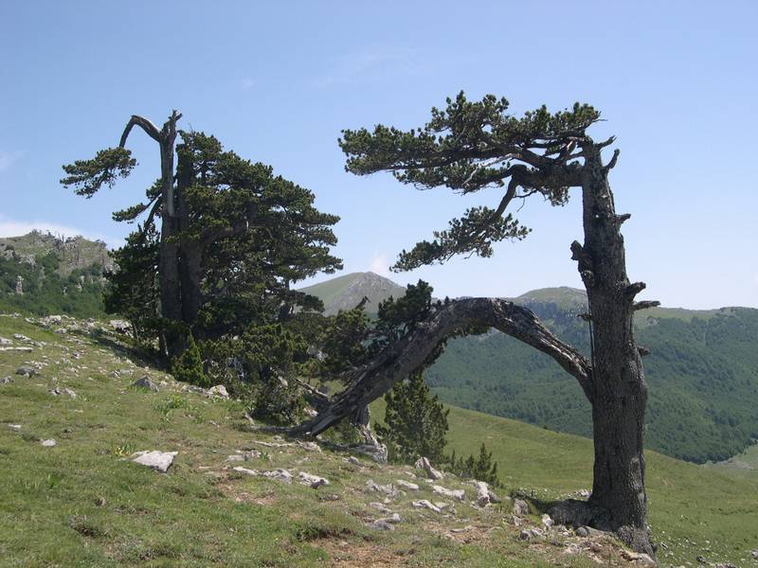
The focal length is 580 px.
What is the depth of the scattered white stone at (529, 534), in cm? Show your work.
Edges: (518, 534), (544, 534)
Real size ≈ 41.9 cm
Size in pixels = 544 - 518 = 26 px
Distance from the camera = focal length · real size / size in pixels = 580 · 41.9 / 26 = 934.7 cm
